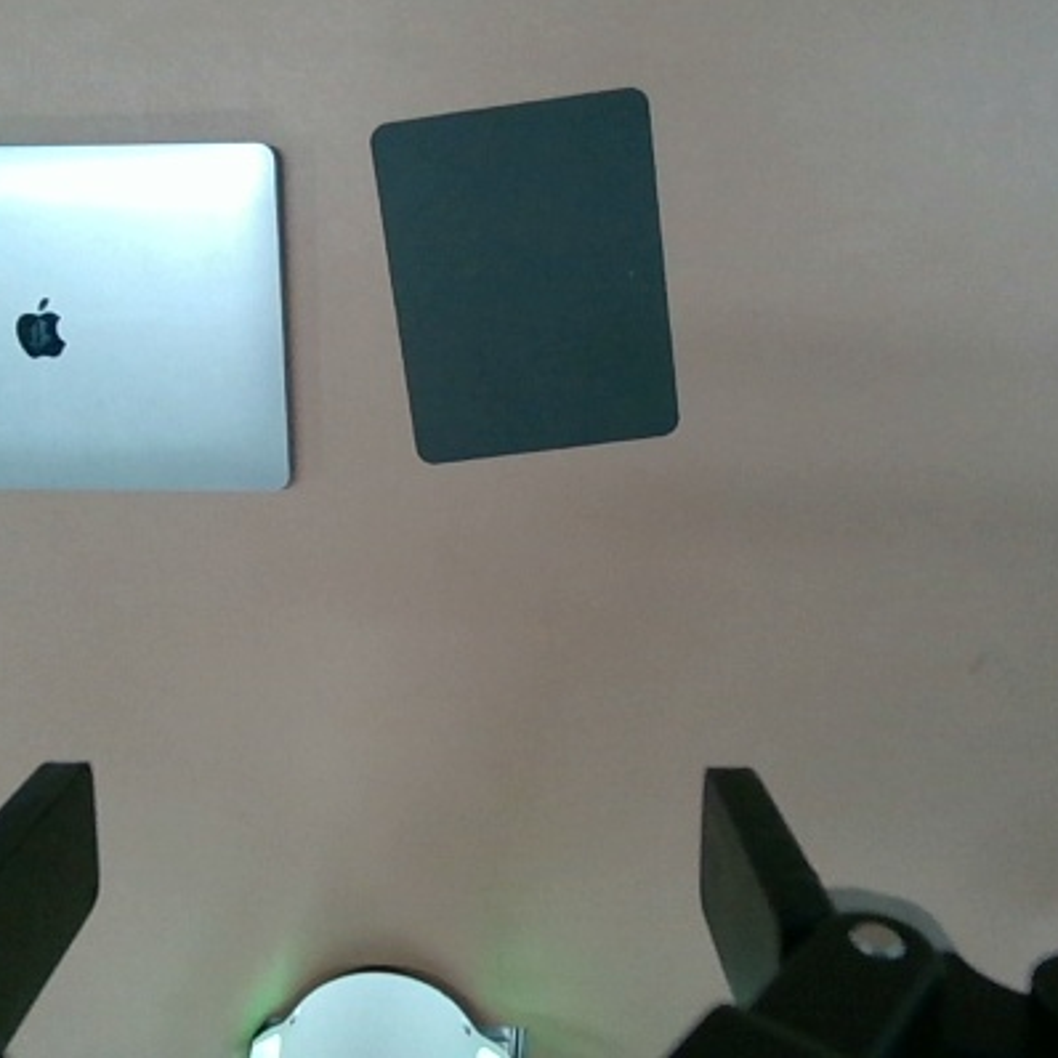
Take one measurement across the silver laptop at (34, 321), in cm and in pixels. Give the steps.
Real size ≈ 21.0 cm
Opposite edges: (32, 146), (37, 487)
Size in the image = √((37 − 32)² + (487 − 146)²) = 341 px
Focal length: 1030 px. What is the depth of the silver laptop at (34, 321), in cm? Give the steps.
Depth = focal length × real size / size in the image = 1030 × 21.0 / 341 = 63.4 cm
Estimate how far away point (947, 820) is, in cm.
69.7
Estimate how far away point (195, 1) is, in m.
0.598
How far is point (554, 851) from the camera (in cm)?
71.2
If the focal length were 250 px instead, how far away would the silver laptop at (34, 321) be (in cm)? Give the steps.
Depth = focal length × real size / size in the image = 250 × 21.0 / 341 = 15.4 cm
